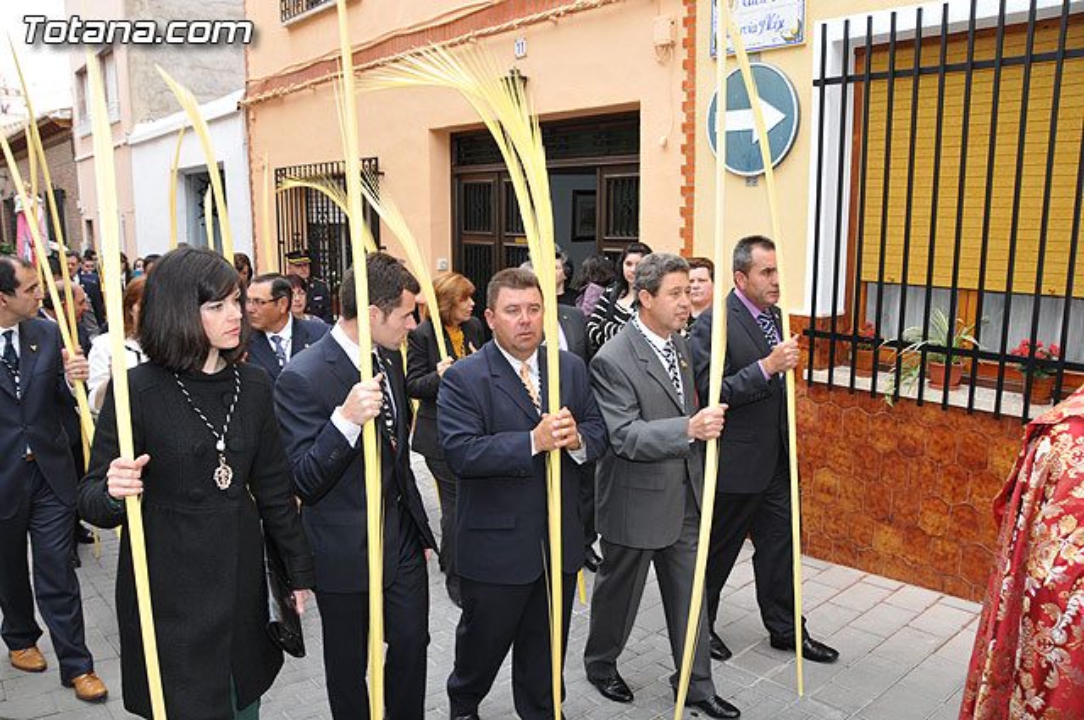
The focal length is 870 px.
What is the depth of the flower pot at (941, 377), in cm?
469.5
